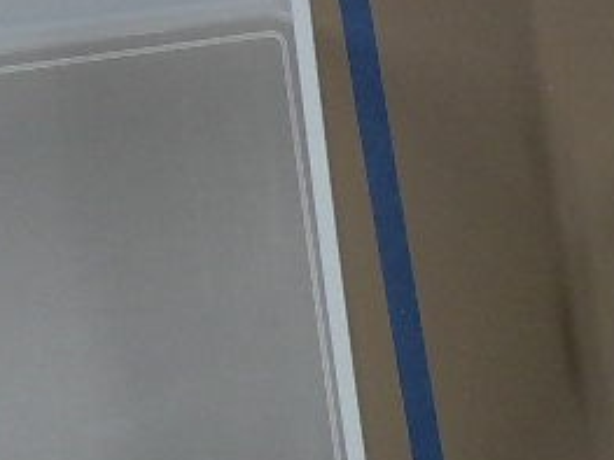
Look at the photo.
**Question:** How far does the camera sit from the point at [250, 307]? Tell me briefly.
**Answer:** The camera is separated from the point at [250, 307] by 35.8 centimetres.

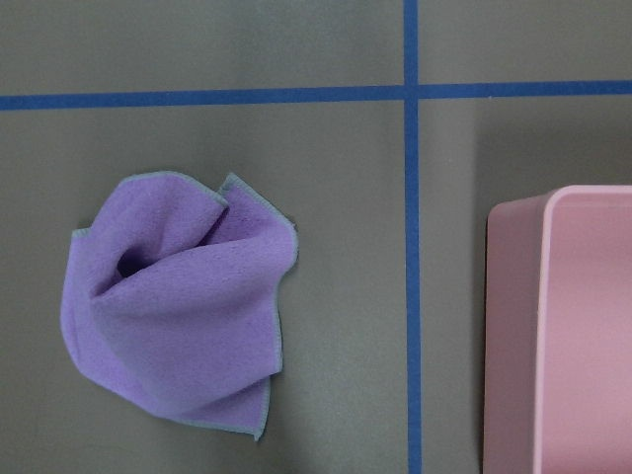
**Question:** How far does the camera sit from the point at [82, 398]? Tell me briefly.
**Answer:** The camera is separated from the point at [82, 398] by 34.5 centimetres.

